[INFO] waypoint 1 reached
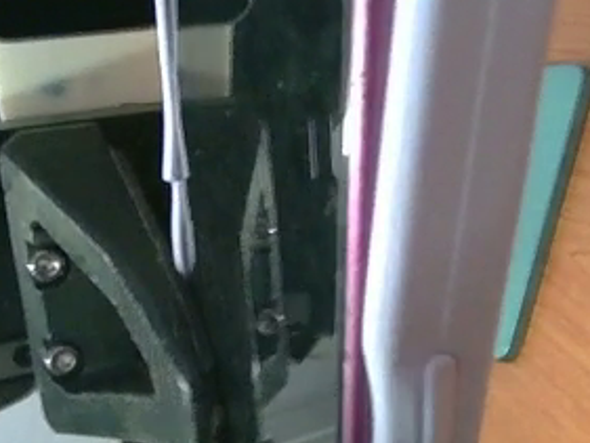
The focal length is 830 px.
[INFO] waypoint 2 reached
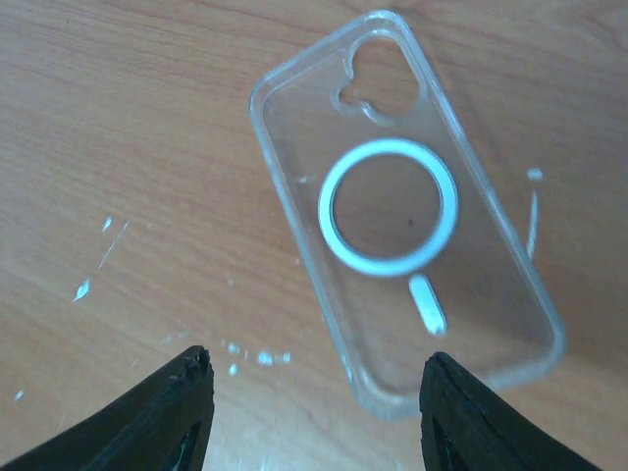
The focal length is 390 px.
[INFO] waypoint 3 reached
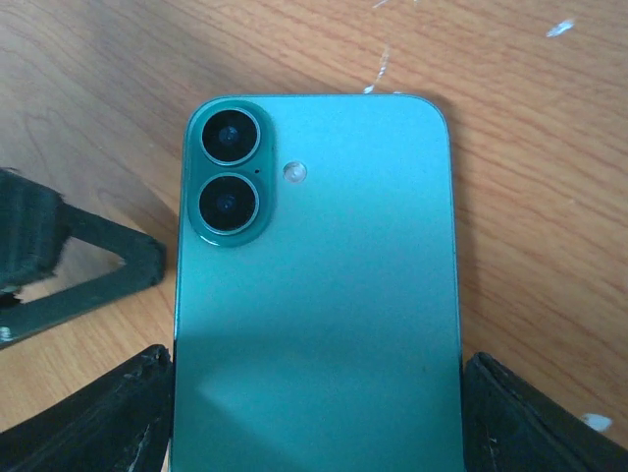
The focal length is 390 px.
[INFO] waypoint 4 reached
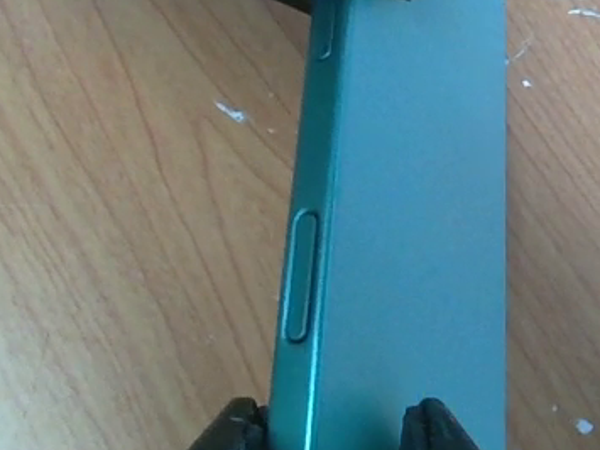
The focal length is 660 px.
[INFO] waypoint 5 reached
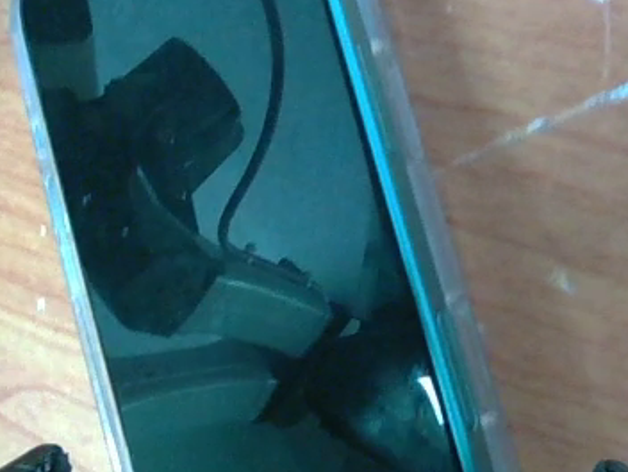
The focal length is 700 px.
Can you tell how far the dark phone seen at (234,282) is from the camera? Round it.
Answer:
~12cm
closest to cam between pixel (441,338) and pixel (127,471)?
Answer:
pixel (441,338)
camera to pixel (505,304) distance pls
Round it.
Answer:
~11cm
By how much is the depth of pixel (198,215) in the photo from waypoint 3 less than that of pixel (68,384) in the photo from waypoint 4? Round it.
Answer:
6cm
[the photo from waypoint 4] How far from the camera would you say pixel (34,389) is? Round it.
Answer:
~16cm
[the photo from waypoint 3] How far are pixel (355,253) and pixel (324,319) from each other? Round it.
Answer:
~2cm
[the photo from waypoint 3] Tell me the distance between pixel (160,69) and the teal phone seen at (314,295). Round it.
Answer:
~13cm
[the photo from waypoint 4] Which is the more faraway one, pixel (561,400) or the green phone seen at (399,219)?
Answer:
pixel (561,400)
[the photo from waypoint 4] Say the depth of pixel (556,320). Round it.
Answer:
~18cm
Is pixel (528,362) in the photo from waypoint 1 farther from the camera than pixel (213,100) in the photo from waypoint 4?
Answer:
yes
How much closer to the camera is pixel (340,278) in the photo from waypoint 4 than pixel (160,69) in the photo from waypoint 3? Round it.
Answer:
8cm
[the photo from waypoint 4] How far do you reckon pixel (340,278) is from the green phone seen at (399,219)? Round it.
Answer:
~2cm
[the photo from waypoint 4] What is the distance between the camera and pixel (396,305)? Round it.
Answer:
~10cm
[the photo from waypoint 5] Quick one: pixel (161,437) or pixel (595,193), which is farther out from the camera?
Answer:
pixel (161,437)
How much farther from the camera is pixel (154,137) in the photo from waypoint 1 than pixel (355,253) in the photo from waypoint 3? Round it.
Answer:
8cm
